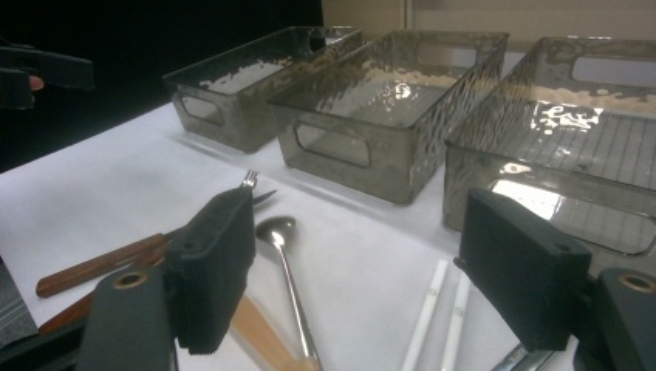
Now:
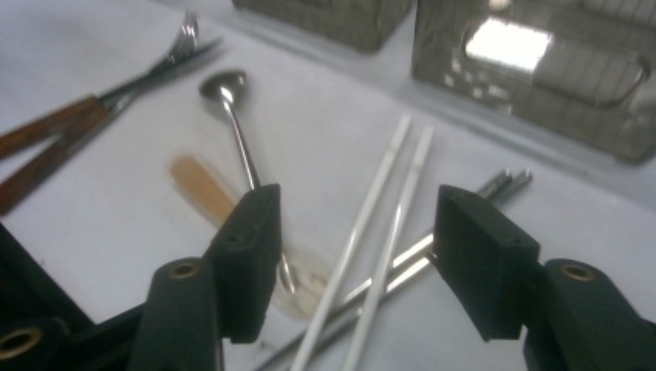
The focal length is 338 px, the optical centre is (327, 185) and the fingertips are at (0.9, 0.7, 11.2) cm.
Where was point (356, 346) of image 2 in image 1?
out of view
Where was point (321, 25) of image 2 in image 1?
[360, 182]
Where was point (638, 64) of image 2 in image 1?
[652, 221]
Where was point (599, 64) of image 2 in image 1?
[615, 221]
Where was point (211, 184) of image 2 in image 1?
[260, 320]
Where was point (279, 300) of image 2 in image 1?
out of view
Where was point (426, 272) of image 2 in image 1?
out of view
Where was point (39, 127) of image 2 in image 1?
[110, 260]
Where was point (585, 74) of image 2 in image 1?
[605, 229]
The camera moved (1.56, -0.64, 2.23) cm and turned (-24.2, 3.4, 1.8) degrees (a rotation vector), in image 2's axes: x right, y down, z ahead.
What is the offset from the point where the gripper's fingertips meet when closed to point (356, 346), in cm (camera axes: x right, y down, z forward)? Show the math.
Match in image 1: out of view, so can't triangulate
Estimated depth ~ 16.2 cm
Right of the camera = (x - centre x) * depth / focal length = (356 - 327) * 16.2 / 338 = 1.4 cm
Down from the camera = (y - centre y) * depth / focal length = (346 - 185) * 16.2 / 338 = 7.7 cm
From the fingertips = (right, down, depth) - fingertips = (1.4, 7.7, 16.2) - (0.9, 0.7, 11.2) = (0.5, 7.0, 5.0) cm
Between the fingers? no
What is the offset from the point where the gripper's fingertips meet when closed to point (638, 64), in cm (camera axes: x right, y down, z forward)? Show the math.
Match in image 1: (652, 221)
Lens distortion: small
With the camera's turn undone = (652, 221) rotated by (24.2, -3.4, -1.8) degrees = (629, 66)
Disparity in x = 629 - 638 = -9 px, too small to triangulate
Estimated depth ~ 14.9 cm
Right of the camera = (x - centre x) * depth / focal length = (638 - 327) * 14.9 / 338 = 13.7 cm
Down from the camera = (y - centre y) * depth / focal length = (64 - 185) * 14.9 / 338 = -5.3 cm
From the fingertips = (right, down, depth) - fingertips = (13.7, -5.3, 14.9) - (0.9, 0.7, 11.2) = (12.8, -6.0, 3.7) cm
Between the fingers? no
